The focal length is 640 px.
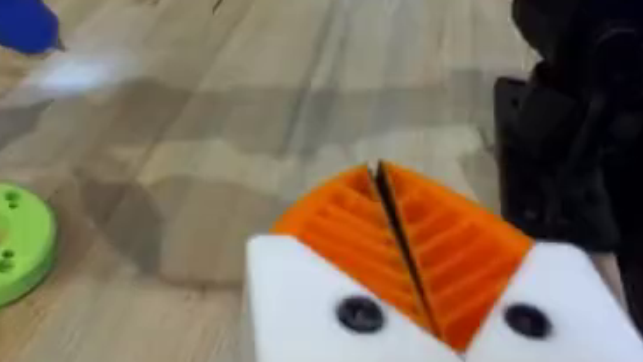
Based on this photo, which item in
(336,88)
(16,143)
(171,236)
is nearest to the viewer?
(171,236)

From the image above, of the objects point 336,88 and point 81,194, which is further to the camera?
point 336,88

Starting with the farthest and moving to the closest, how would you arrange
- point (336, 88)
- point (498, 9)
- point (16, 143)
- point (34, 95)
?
point (498, 9), point (336, 88), point (34, 95), point (16, 143)

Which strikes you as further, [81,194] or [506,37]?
[506,37]

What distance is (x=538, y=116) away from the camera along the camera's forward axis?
478 mm

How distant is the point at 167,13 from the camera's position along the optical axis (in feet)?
2.043

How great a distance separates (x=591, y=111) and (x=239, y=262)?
9.66 inches

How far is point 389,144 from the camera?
0.504 metres

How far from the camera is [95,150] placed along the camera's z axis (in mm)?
439

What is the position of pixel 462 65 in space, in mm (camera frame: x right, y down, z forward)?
(130, -108, 624)

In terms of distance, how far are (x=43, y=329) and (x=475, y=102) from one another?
1.318ft

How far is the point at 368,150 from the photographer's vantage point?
1.617ft

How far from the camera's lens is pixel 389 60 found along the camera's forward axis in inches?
23.98

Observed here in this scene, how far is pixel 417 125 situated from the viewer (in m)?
0.530

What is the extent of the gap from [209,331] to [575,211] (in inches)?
10.29

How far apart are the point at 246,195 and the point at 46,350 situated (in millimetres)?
167

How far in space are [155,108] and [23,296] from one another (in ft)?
0.662

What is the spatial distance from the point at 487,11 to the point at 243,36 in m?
0.288

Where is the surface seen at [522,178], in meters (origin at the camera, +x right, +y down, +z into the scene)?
(0.137, -0.002, 0.472)

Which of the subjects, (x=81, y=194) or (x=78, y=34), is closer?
(x=81, y=194)

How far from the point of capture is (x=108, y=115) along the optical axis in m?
0.475

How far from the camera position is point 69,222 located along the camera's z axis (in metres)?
0.382

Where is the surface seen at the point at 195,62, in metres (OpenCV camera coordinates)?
(-0.111, -0.106, 0.557)
